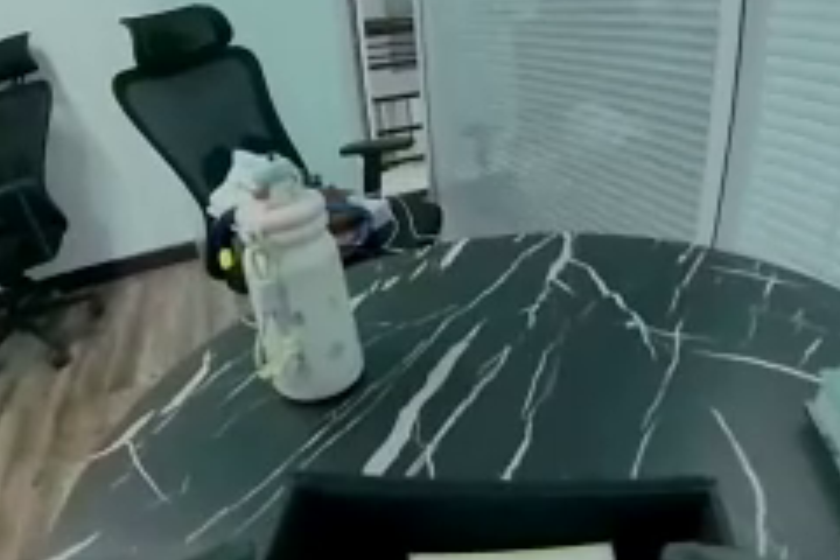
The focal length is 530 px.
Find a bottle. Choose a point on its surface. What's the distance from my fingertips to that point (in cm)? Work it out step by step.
Where the fingertips would meet: pixel (411, 543), depth ≈ 10.7 cm
Bottle: pixel (295, 271), depth ≈ 37.1 cm
Forward = object depth − fingertip depth = 37.1 − 10.7 = 26.4 cm
Right of the fingertips ≈ -10.0 cm
Down from the fingertips ≈ -7.0 cm
Distance = √(forward² + right² + down²) = √(26.4² + (-10.0)² + (-7.0)²) = 29.1 cm
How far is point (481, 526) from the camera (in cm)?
23.1
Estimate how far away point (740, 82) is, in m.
0.583
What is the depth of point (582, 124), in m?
0.910
